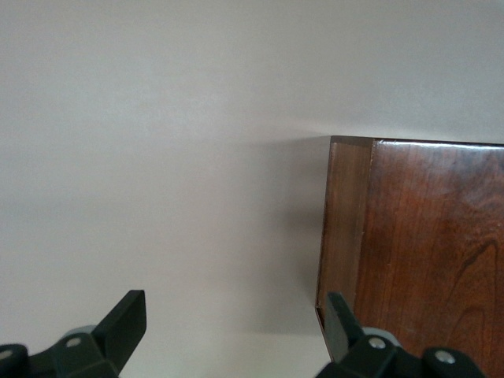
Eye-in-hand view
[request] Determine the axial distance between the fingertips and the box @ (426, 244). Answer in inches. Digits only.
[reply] 8.1
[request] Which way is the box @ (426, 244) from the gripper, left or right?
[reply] right
